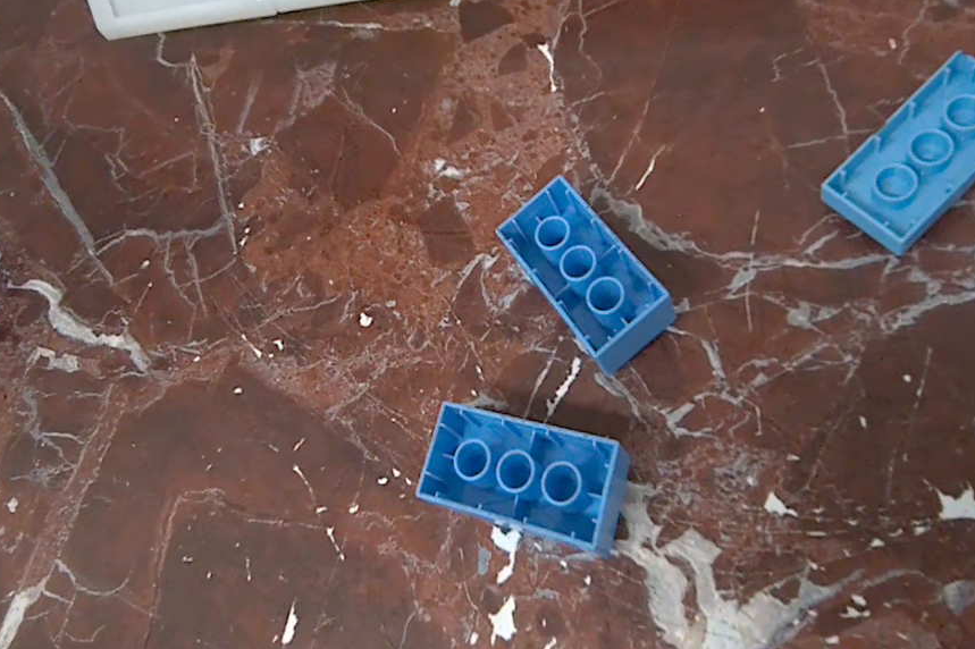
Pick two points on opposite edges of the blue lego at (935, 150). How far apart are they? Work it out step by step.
Physical span ≈ 3.4 cm
Edge pixels: (897, 112), (970, 185)
Span in pixels = √((970 - 897)² + (185 - 112)²) = 103 px
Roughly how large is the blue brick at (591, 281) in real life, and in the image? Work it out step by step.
Physical span ≈ 6.9 cm
Edge pixels: (526, 205), (646, 344)
Span in pixels = √((646 - 526)² + (344 - 205)²) = 184 px
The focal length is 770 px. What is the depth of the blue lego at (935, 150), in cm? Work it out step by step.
Distance from the camera = focal length · physical span / span in pixels = 770 · 3.4 / 103 = 25.4 cm
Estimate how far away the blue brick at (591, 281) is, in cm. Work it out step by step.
Distance from the camera = focal length · physical span / span in pixels = 770 · 6.9 / 184 = 28.9 cm
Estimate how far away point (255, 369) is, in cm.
33.5
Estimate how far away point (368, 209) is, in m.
0.347
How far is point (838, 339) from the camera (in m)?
0.250
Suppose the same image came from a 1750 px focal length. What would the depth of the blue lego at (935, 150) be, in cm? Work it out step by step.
Distance from the camera = focal length · physical span / span in pixels = 1750 · 3.4 / 103 = 57.8 cm
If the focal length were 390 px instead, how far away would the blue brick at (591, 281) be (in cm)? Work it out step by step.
Distance from the camera = focal length · physical span / span in pixels = 390 · 6.9 / 184 = 14.6 cm
